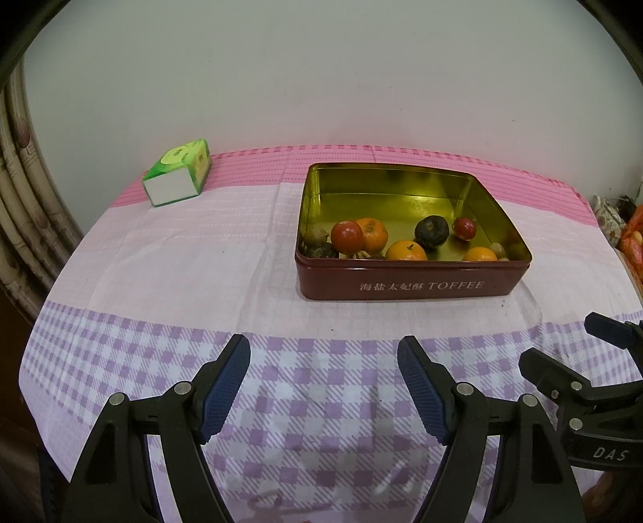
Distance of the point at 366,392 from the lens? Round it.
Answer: 7in
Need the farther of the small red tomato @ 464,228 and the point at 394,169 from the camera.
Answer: The point at 394,169
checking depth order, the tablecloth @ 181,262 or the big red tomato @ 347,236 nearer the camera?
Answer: The big red tomato
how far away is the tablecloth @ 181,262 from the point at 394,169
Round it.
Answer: 11in
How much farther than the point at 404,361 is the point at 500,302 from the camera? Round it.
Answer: 4in
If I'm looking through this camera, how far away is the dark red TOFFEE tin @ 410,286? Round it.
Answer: 8in
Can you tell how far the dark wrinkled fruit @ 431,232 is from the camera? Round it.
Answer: 10in
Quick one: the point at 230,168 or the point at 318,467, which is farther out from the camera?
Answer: The point at 230,168
